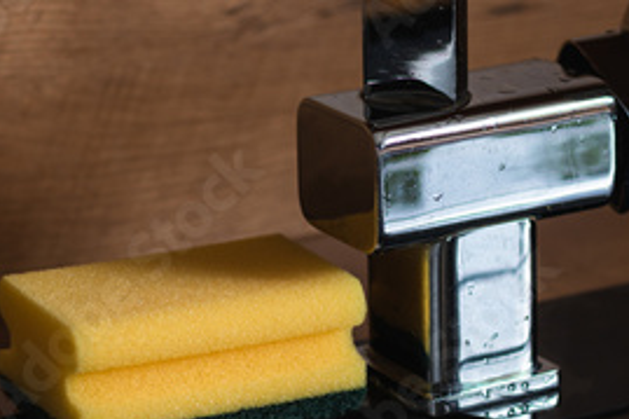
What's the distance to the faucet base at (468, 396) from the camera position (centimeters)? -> Maybe 70.7 cm.
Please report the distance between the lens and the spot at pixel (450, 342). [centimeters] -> It's about 70.1 cm away.
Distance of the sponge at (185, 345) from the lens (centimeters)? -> Looks like 66.1 cm.
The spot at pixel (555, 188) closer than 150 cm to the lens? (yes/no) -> yes
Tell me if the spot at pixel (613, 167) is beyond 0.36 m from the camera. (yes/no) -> yes
